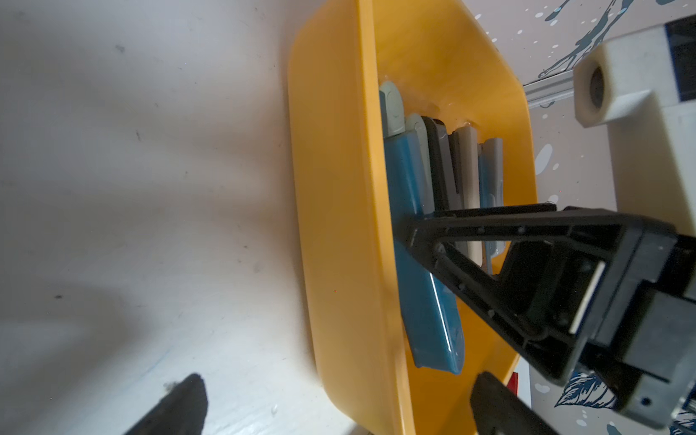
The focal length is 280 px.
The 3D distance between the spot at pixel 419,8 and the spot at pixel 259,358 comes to 21.1cm.
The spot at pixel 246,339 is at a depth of 13.5cm.
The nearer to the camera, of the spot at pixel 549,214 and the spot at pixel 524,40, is the spot at pixel 549,214.
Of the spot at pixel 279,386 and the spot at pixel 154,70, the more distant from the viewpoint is the spot at pixel 279,386.
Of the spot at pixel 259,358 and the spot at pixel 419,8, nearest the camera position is the spot at pixel 259,358.
